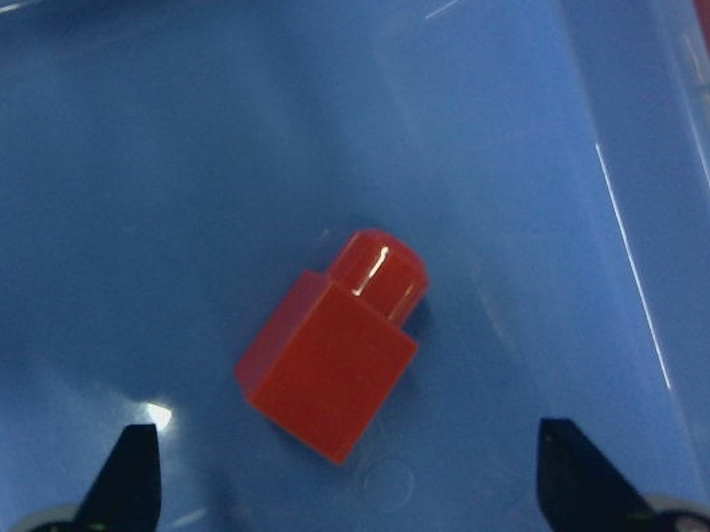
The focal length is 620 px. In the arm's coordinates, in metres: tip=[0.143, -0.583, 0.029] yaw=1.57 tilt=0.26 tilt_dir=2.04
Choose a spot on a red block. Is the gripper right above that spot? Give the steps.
Red block: pixel (333, 351)
Where the gripper would land: (342, 432)
Gap right in the picture: about -0.003 m
Gap up in the picture: about 0.021 m
Picture right, in the arm's axes = (cos(yaw), sin(yaw)) = (cos(1.57), sin(1.57)) = (0.001, 1.000)
Picture up, in the arm's axes = (-sin(yaw), cos(yaw)) = (-1.000, 0.001)
Move = gap right * picture right + gap up * picture up = -0.003 * (0.001, 1.000) + 0.021 * (-1.000, 0.001) = (-0.021, -0.003) m
Target = tip + move = (0.143, -0.583) + (-0.021, -0.003) = (0.122, -0.586) m
Distance to move = sqrt((-0.021)^2 + (-0.003)^2) = 0.021 m
Lined up (within 0.02 m)? 0.021 >= 0.02, so no
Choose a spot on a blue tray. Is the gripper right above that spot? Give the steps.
Blue tray: pixel (145, 98)
Where the gripper would land: (342, 432)
Gap right in the picture: about -0.050 m
Gap up in the picture: about 0.091 m
Picture right, in the arm's axes = (cos(yaw), sin(yaw)) = (cos(1.57), sin(1.57)) = (0.001, 1.000)
Picture up, in the arm's axes = (-sin(yaw), cos(yaw)) = (-1.000, 0.001)
Move = gap right * picture right + gap up * picture up = -0.050 * (0.001, 1.000) + 0.091 * (-1.000, 0.001) = (-0.091, -0.050) m
Target = tip + move = (0.143, -0.583) + (-0.091, -0.050) = (0.052, -0.633) m
Distance to move = sqrt((-0.091)^2 + (-0.050)^2) = 0.104 m
Lined up (within 0.02 m)? 0.104 >= 0.02, so no
